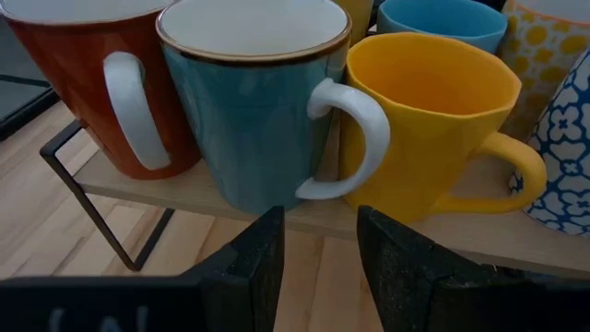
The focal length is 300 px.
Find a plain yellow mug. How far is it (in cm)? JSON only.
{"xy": [433, 120], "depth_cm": 12.5}
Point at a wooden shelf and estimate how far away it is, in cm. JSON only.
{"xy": [184, 188], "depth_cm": 22.2}
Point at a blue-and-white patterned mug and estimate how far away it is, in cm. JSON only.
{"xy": [567, 138], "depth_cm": 17.3}
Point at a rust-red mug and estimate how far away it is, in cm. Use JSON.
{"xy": [83, 83], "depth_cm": 15.4}
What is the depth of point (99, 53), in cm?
14.3
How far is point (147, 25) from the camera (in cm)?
14.4
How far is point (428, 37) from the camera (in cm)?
18.0
